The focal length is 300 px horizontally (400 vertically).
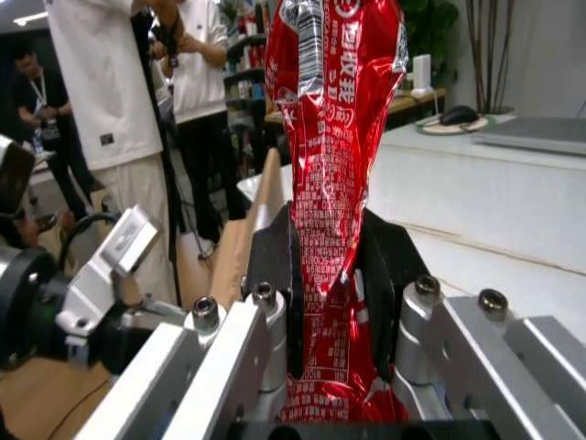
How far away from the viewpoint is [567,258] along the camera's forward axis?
328 mm

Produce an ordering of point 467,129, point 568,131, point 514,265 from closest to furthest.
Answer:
point 514,265 → point 568,131 → point 467,129

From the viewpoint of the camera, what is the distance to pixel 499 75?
2216 mm

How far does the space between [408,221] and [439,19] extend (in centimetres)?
251.7

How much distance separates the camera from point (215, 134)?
218.0 centimetres

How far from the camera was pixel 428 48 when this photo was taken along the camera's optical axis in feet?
8.289

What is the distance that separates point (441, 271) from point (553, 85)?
2.485m

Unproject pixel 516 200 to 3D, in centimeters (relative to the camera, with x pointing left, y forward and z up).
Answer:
(-34.7, 45.4, 2.4)

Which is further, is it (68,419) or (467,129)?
(68,419)

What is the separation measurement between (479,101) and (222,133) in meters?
1.979

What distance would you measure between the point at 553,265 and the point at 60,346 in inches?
18.74

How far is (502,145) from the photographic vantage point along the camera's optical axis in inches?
25.98

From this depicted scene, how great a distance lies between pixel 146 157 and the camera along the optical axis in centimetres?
119.2

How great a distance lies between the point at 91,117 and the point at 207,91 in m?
1.025

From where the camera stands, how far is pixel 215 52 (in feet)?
6.602

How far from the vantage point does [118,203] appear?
3.905ft

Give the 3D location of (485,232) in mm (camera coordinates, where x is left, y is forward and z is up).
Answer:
(-262, 398, -12)

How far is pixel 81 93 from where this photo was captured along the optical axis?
43.24 inches

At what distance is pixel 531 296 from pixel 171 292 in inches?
53.40

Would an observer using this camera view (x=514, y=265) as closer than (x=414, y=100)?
Yes

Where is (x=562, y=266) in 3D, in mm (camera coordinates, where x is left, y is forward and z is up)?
(-293, 319, -37)

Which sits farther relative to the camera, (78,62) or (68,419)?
(68,419)

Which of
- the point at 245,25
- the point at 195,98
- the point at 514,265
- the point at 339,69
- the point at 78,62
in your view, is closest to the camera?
the point at 339,69
